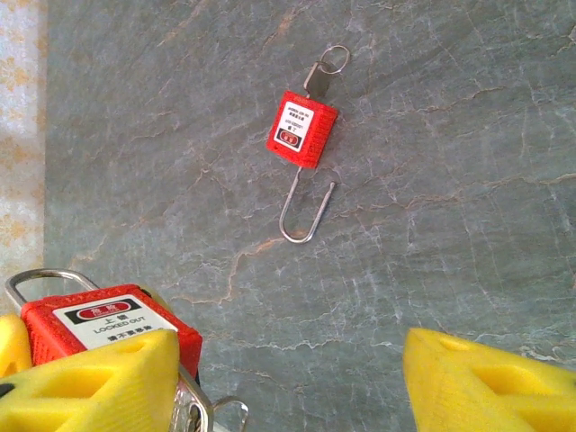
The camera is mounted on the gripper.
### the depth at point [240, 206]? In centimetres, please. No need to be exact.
around 31 cm

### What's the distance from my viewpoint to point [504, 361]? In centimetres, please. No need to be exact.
around 7 cm

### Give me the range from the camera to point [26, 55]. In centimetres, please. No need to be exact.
around 65 cm

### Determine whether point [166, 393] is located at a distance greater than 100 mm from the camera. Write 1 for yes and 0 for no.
0

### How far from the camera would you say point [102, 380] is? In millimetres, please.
around 71 mm

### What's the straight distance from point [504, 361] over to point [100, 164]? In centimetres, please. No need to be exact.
around 52 cm

